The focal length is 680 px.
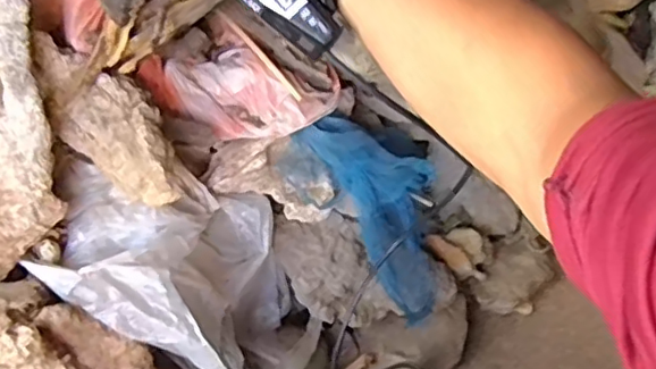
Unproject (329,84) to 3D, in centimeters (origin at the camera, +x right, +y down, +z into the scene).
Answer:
(0.2, -9.8, 66.2)

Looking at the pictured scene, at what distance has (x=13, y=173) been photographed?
21.04 inches

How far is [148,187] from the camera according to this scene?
556 millimetres

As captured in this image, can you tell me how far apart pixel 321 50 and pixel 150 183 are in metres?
0.206

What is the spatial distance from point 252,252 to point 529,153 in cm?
34.6

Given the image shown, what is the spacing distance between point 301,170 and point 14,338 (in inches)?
11.59

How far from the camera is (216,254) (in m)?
0.644

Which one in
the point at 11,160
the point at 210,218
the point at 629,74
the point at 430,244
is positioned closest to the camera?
the point at 11,160

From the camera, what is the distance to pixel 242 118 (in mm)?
638

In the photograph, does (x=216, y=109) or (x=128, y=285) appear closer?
(x=128, y=285)

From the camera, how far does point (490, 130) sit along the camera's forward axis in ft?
1.275

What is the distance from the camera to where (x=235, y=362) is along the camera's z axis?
664mm

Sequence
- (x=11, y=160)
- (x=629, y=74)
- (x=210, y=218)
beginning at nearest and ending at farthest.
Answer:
1. (x=11, y=160)
2. (x=210, y=218)
3. (x=629, y=74)

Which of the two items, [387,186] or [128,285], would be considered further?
[387,186]

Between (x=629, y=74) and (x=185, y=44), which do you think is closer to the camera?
(x=185, y=44)

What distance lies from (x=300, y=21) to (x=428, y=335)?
45.3 centimetres

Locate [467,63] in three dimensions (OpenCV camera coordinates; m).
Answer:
(0.079, -0.069, 0.386)

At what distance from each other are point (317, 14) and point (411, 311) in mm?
405

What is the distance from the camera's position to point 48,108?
1.867 feet

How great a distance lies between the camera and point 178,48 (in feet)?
2.070

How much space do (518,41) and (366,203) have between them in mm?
326

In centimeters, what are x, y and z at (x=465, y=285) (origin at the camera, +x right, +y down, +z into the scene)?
(16.8, 12.2, 84.1)

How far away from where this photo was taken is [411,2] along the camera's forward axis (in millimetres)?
398
